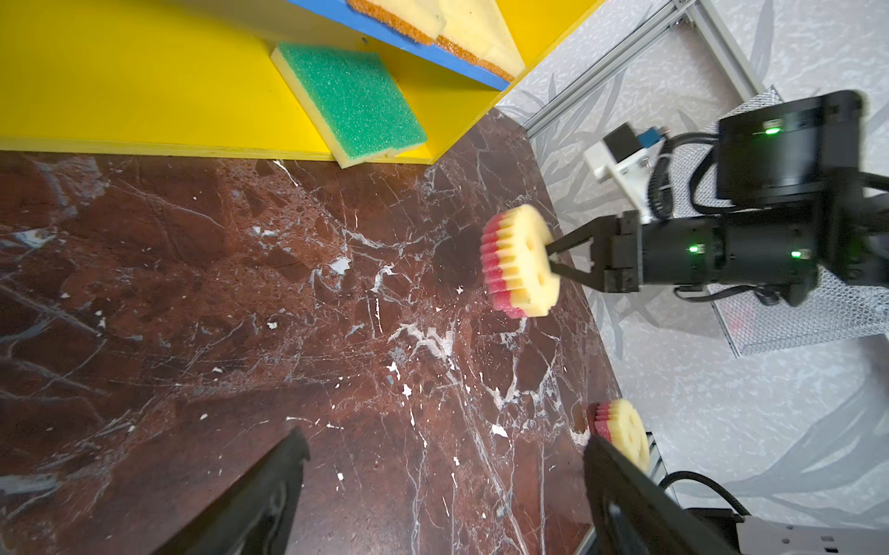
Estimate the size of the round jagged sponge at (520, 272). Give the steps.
True span ≈ 9.9 cm
Opposite edges: (510, 210), (527, 315)
Span in the image = √((527 - 510)² + (315 - 210)²) = 106 px
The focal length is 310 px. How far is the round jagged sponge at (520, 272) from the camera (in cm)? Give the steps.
Distance from the camera = focal length × true span / span in the image = 310 × 9.9 / 106 = 29.0 cm
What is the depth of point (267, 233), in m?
0.251
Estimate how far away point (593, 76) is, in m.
0.711
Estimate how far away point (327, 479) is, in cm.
22.0
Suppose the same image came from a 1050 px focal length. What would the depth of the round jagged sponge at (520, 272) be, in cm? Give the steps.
Distance from the camera = focal length × true span / span in the image = 1050 × 9.9 / 106 = 98.1 cm
